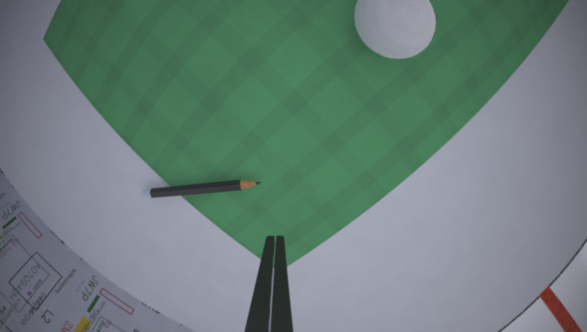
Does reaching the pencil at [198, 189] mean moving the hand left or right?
left
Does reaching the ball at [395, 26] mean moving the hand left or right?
right
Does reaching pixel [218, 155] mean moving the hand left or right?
left
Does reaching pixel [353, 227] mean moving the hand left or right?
right
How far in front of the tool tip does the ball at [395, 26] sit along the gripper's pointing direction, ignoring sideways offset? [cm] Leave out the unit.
1.8
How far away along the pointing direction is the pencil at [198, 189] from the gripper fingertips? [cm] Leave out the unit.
3.8
